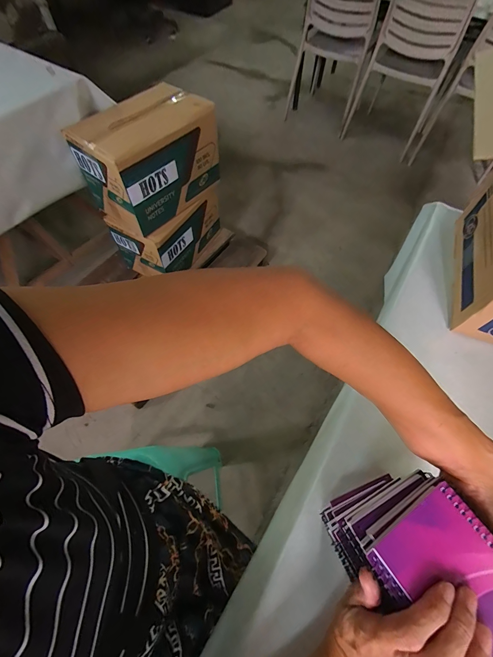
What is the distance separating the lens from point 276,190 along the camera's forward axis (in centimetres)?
190.6

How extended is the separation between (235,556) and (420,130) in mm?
2703

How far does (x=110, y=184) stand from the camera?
3.158 ft

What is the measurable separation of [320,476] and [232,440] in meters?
0.87

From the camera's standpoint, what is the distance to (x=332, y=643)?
0.26m

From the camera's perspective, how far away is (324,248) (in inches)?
73.22

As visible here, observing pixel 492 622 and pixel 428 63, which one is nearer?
pixel 492 622

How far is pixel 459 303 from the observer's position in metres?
0.47

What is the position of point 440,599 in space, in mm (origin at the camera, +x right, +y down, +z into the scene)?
(133, 186, 195)

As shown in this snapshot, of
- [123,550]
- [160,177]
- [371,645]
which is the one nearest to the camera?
[371,645]

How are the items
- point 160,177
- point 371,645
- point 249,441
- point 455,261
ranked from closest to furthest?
point 371,645 → point 455,261 → point 160,177 → point 249,441

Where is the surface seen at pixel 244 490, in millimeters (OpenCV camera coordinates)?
(-9, 622, 1093)

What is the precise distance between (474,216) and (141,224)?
3.384 ft

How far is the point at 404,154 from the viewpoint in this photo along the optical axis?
7.090ft

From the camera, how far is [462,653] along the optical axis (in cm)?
18.2

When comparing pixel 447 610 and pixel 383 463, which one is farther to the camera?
pixel 383 463

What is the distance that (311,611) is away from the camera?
11.97 inches

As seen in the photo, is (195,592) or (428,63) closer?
(195,592)

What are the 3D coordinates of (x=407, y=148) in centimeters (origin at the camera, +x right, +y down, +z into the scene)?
(120.7, -134.6, 213.5)

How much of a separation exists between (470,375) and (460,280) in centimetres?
16.9

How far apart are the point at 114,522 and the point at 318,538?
0.24 m

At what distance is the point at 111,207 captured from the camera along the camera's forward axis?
1.12m

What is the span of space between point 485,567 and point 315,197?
6.650ft
